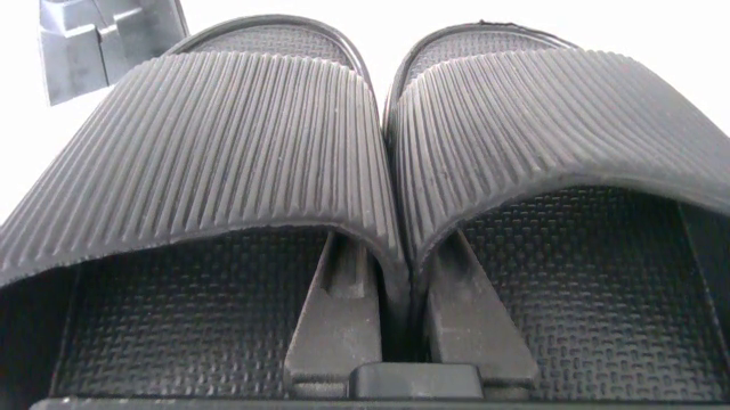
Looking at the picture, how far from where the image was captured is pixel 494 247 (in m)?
0.10

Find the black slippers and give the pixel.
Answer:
[378, 148]
